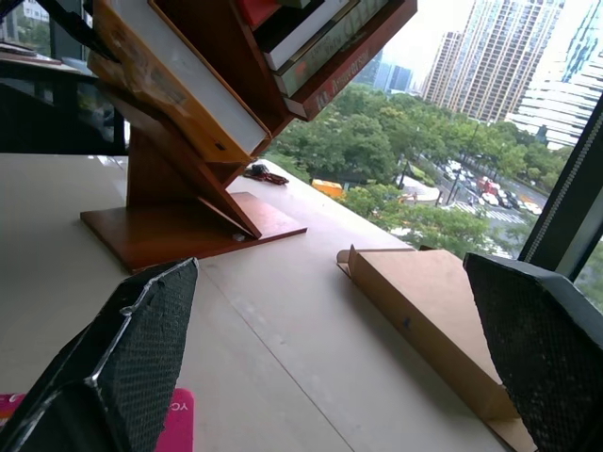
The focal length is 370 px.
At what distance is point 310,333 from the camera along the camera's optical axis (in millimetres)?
366

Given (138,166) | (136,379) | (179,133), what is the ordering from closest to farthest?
(136,379) → (179,133) → (138,166)

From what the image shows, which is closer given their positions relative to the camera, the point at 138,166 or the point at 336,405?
the point at 336,405

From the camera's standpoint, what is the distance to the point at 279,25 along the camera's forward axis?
354 millimetres

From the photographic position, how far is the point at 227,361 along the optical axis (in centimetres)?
30.5

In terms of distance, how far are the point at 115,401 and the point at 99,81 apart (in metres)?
0.457

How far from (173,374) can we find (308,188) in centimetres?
74.3

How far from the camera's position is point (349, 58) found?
1.264ft

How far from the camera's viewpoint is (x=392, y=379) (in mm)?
336

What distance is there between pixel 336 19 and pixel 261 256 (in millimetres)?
287

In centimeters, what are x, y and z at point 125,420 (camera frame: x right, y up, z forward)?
(-2.8, -3.2, 6.1)

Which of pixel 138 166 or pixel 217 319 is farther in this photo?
pixel 138 166

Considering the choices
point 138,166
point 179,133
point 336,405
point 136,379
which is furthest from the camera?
point 138,166

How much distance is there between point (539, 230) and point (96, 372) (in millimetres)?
603

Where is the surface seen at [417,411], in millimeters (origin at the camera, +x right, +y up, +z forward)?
(101, -154, 308)

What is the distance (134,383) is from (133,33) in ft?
0.991

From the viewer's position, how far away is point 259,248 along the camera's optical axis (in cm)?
50.9

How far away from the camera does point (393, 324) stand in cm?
41.2

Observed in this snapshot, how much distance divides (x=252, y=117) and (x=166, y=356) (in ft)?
1.000

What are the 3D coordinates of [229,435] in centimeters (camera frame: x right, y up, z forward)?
(-4.2, -13.4, 23.6)

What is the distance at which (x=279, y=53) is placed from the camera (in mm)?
356

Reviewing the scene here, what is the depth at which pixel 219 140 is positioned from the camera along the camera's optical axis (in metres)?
0.357

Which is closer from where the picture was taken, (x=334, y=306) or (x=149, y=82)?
(x=149, y=82)
